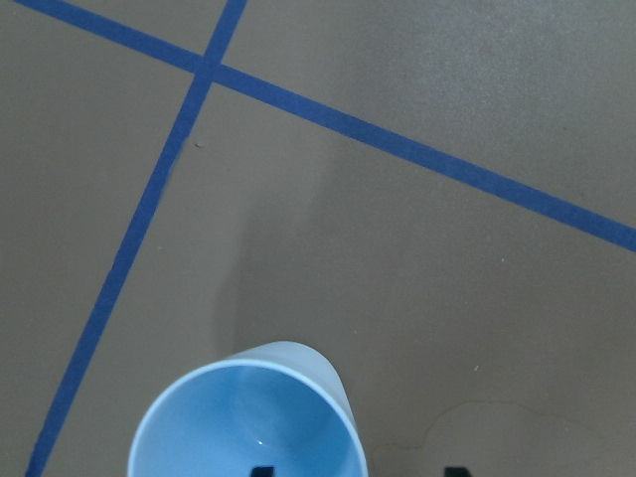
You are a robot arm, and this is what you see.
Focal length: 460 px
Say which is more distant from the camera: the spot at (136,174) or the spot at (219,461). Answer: The spot at (136,174) is further away.
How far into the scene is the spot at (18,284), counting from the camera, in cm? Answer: Estimated at 24.1 cm.
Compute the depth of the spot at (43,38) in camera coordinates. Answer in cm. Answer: 24.2 cm, roughly.
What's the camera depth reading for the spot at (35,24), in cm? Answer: 24.3 cm, roughly.
